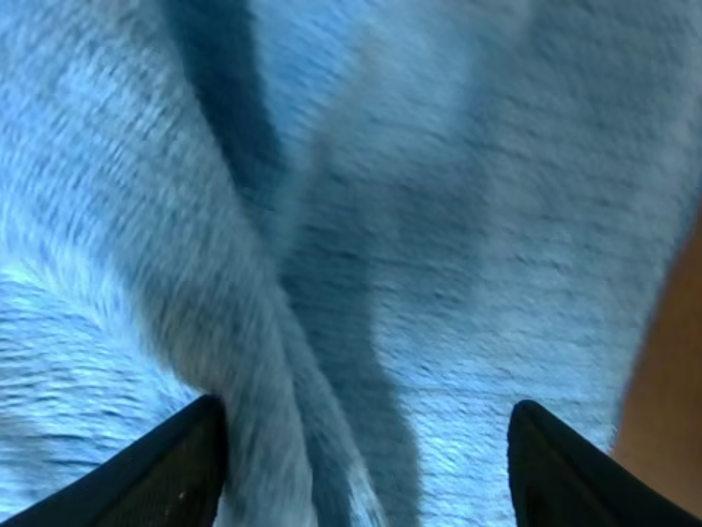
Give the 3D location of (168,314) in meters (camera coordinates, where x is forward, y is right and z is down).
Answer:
(0.101, -0.038, 0.011)

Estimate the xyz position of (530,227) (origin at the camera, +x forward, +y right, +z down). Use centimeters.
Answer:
(14.6, 5.6, -1.1)

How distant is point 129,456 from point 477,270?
107 millimetres

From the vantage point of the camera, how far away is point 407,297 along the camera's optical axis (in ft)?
0.464

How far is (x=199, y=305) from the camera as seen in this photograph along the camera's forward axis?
0.102m

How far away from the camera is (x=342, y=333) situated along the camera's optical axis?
0.138m

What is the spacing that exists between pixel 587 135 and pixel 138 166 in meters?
0.127

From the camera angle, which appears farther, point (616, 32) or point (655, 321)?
point (655, 321)

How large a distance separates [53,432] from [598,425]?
175mm

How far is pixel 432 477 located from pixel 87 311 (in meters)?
0.118

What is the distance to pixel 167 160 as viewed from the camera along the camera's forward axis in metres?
0.098

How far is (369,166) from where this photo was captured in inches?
5.10

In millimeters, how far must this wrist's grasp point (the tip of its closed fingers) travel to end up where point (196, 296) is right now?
45

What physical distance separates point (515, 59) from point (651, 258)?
3.34 inches

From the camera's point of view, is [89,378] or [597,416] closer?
[89,378]

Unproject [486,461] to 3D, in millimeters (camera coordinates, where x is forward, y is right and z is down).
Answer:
(162, 47, 69)

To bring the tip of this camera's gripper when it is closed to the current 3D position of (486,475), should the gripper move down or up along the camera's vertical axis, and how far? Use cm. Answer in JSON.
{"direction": "down", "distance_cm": 3.9}

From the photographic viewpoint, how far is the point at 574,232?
0.151 m

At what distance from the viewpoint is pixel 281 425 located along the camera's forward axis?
0.105 meters

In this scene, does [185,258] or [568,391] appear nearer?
[185,258]

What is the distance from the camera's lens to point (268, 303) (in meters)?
0.114

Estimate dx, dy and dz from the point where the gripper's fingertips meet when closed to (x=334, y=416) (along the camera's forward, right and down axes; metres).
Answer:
(0.043, -0.008, 0.010)

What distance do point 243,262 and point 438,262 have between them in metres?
0.061

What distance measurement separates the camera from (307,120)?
0.400 feet

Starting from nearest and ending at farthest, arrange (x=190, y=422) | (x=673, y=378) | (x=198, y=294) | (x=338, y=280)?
(x=190, y=422) → (x=198, y=294) → (x=338, y=280) → (x=673, y=378)

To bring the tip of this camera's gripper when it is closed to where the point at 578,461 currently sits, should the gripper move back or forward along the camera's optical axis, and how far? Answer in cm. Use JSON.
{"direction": "back", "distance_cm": 2.8}

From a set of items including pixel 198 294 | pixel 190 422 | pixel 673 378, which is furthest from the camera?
pixel 673 378
